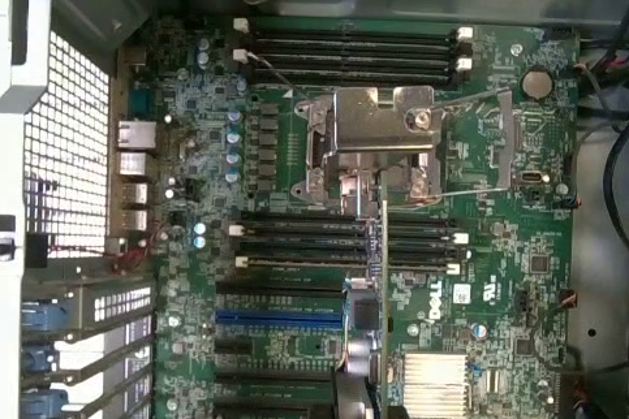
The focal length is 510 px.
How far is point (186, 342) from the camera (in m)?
0.354
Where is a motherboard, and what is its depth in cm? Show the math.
Position in the image: (412, 256)
Opposite edges: (152, 246), (570, 240)
Apparent size = √((570 - 152)² + (246 - 240)²) = 418 px
Actual size ≈ 28.6 cm
Distance = focal length · actual size / apparent size = 510 · 28.6 / 418 = 34.9 cm
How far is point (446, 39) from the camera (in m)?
0.341
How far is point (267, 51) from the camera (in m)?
0.342
